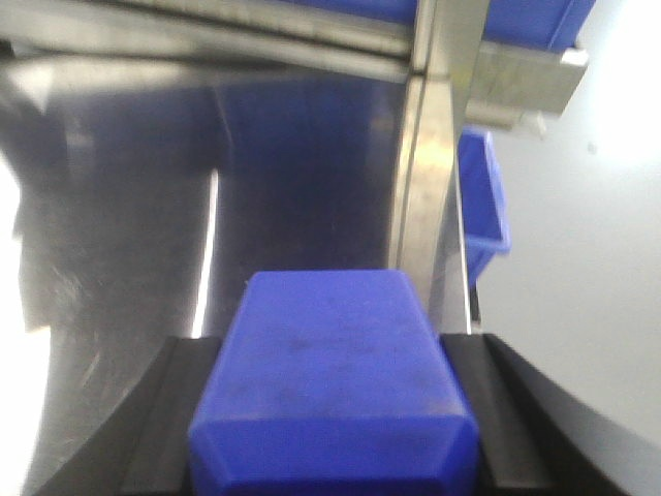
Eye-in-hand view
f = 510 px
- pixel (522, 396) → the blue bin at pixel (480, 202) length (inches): 40.2
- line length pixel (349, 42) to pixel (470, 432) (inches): 21.6
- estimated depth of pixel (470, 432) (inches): 2.8
